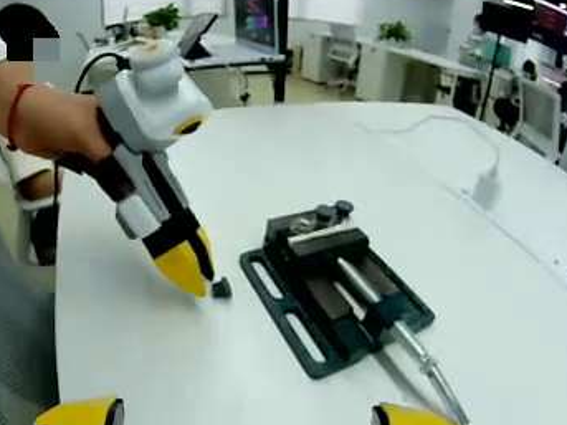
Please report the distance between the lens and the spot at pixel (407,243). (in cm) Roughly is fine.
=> 40cm
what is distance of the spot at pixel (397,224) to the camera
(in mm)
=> 433mm
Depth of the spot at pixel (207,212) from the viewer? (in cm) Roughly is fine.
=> 41cm
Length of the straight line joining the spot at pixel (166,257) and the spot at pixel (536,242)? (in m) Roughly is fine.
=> 0.52m
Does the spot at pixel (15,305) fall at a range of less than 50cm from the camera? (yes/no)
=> yes
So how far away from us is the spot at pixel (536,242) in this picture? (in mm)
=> 443mm
